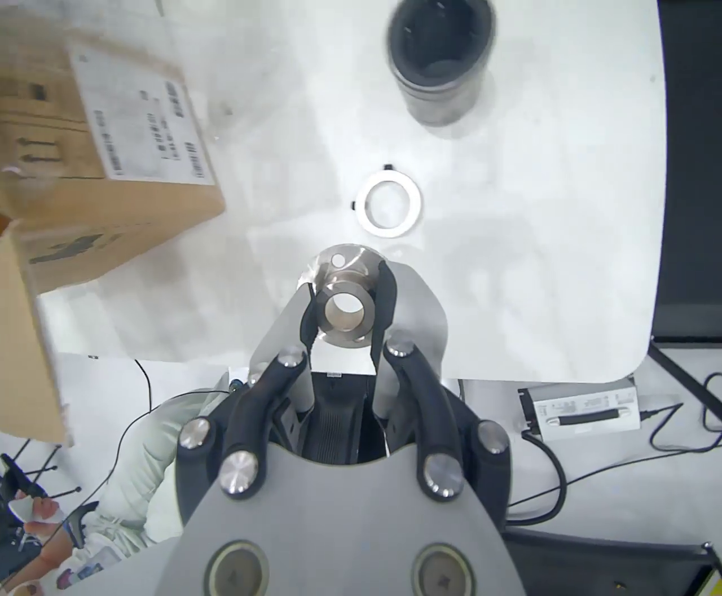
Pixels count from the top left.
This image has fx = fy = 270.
more distant: point 584,535 or point 629,405 ... Point 584,535
depth of point 632,395 ... 612 mm
point 395,337 or point 318,159 in front ... Point 395,337
point 569,268 depth estimate ... 184 mm
point 584,535 ↔ point 569,268 distance ... 1247 mm
